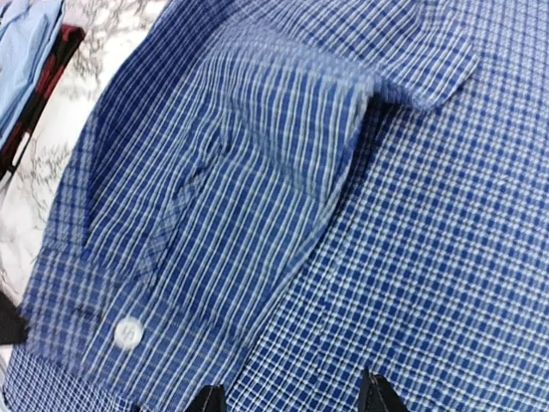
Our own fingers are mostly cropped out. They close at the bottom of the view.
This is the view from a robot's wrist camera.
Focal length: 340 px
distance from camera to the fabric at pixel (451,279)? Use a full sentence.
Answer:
In camera coordinates, the fabric at pixel (451,279) has a depth of 138 millimeters.
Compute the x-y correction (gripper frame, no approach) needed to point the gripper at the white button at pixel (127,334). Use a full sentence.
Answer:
Move the gripper 88 millimeters to the left and 45 millimeters down.
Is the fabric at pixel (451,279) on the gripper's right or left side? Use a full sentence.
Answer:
To center on the fabric at pixel (451,279), the arm must translate right.
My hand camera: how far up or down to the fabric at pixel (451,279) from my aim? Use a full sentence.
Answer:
Looking through the wrist camera, the vertical separation between the gripper's forward line and the fabric at pixel (451,279) is 6 millimeters up.
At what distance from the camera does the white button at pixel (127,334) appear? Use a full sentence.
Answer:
The image puts the white button at pixel (127,334) at a depth of 176 millimeters.
